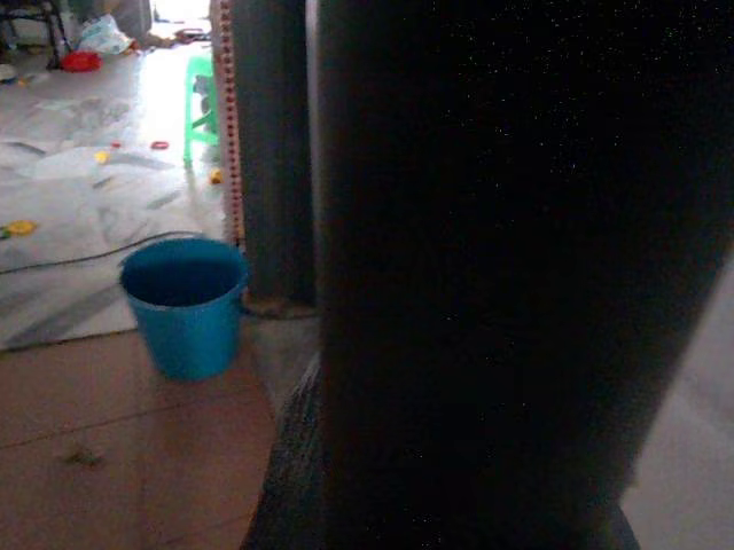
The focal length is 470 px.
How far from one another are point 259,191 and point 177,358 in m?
0.40

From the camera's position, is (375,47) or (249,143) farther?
(249,143)

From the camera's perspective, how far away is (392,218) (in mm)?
57

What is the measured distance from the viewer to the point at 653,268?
5.8 cm

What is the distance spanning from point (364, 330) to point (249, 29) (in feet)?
3.10

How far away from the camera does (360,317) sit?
6.1cm

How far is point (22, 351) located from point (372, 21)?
1298 millimetres

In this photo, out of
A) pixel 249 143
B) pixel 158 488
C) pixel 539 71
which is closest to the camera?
pixel 539 71

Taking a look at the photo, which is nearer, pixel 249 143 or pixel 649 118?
pixel 649 118

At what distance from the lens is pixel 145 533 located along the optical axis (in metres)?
0.79

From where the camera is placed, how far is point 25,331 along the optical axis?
1116 millimetres

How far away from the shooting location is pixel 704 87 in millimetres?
53

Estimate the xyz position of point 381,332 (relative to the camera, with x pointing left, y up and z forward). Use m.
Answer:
(-0.002, -0.008, 0.061)

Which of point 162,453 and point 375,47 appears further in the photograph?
point 162,453

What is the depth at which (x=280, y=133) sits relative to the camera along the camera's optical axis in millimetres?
984

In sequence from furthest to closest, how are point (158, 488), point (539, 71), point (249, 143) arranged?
point (249, 143)
point (158, 488)
point (539, 71)

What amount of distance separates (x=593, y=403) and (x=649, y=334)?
12mm

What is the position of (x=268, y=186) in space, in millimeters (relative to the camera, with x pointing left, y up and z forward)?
(220, 190, 1056)

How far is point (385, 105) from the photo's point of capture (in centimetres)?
5.5

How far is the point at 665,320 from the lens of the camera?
0.06m

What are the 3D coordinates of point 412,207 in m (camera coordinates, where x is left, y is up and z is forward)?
(-0.005, 0.008, 0.057)

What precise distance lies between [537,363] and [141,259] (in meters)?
1.08
